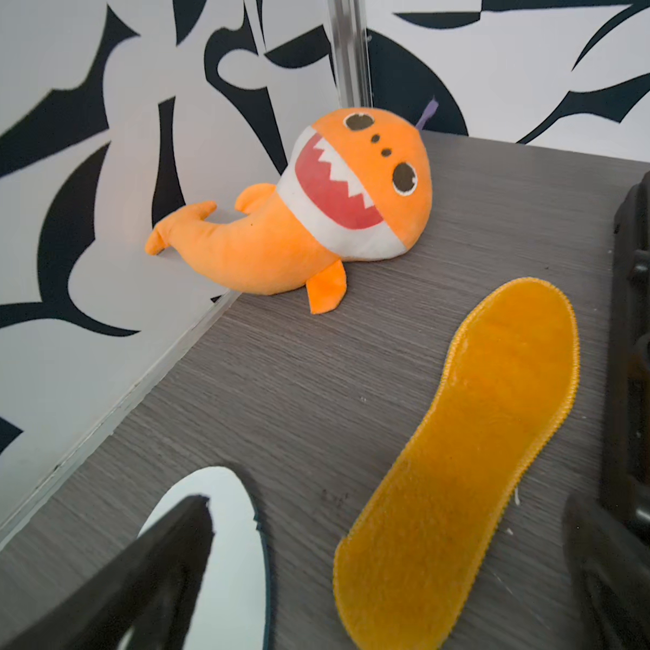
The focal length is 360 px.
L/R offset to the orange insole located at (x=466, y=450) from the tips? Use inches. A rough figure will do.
2 to the right
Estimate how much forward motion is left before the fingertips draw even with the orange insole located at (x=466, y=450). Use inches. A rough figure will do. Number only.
3
